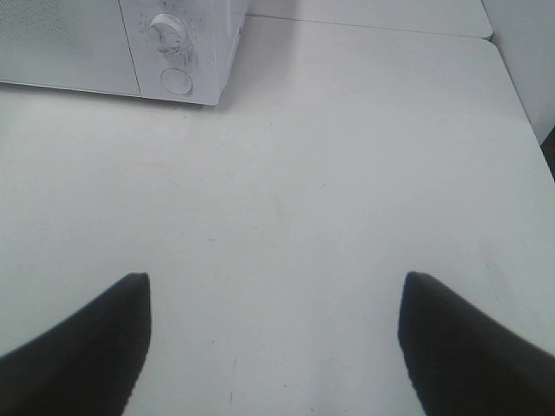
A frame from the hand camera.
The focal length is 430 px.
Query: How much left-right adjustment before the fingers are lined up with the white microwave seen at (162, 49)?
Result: Left: 0.109 m
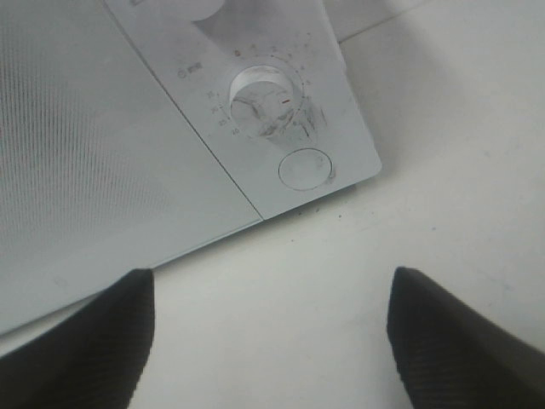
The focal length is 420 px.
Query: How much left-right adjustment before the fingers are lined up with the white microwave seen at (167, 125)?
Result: Left: 0.060 m
